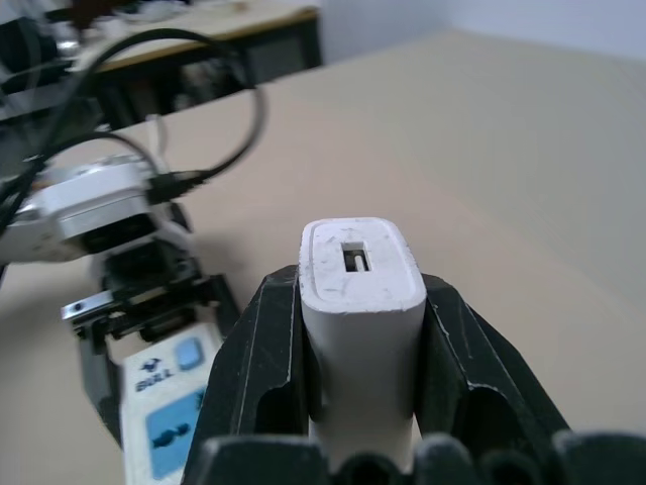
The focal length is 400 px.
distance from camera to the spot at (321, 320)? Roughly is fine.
Approximately 0.07 m.
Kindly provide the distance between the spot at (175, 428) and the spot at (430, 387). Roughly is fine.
It's about 0.16 m.
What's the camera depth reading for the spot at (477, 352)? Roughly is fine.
Roughly 0.06 m.
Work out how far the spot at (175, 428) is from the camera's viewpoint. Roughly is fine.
About 0.18 m.
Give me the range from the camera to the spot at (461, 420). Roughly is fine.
Estimated at 0.06 m.
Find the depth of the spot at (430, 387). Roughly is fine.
I'd estimate 0.07 m.
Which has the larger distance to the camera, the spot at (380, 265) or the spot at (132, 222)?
My answer is the spot at (132, 222).
